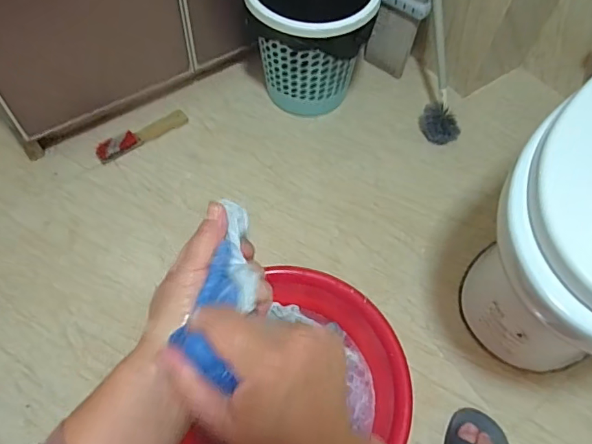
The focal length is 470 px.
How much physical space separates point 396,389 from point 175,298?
47.0 cm

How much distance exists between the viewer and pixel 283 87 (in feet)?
3.360

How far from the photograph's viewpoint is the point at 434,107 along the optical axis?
1.022 m

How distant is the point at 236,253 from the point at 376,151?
756 mm

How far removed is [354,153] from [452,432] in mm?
581

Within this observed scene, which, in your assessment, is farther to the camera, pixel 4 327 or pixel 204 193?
pixel 204 193

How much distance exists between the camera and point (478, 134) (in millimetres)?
1052

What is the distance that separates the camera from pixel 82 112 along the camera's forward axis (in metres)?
1.008

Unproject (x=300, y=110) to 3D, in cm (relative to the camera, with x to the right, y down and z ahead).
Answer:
(1.2, -25.8, 107.9)

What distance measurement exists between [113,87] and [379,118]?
1.964 feet

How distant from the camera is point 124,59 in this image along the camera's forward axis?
100.8 centimetres

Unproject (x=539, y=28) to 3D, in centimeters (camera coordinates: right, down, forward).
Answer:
(56.9, -45.2, 107.8)

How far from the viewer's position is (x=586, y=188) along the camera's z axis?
0.683 metres

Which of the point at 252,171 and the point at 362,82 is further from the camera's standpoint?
the point at 362,82

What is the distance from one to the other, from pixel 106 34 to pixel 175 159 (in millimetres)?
285

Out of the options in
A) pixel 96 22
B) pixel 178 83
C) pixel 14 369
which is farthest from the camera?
pixel 178 83

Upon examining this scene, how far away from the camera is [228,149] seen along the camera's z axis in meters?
1.026

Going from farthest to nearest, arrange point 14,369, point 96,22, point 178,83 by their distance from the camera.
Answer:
1. point 178,83
2. point 96,22
3. point 14,369

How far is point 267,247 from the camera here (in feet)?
3.019

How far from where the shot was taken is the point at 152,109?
3.463 feet

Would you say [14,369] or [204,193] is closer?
[14,369]

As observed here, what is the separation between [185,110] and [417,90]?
21.74 inches

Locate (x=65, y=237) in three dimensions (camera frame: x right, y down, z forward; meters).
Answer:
(-0.450, 0.030, 0.926)
